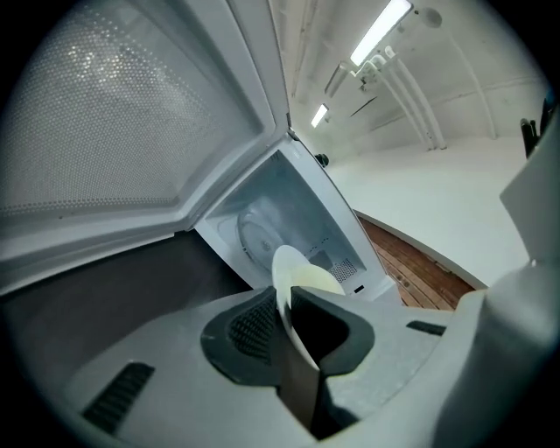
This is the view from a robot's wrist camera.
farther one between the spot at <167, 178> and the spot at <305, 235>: spot at <305, 235>
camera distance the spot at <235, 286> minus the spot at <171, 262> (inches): 3.2
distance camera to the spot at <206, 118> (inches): 3.2
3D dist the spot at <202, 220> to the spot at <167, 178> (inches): 4.9
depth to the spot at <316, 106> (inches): 128.4
